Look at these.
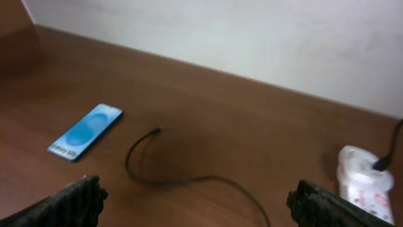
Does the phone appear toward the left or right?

left

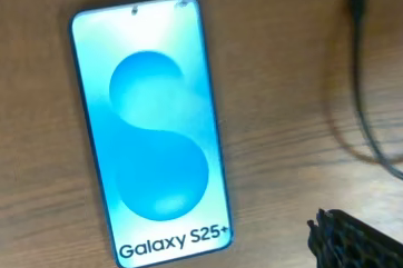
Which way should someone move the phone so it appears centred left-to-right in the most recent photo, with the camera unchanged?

right

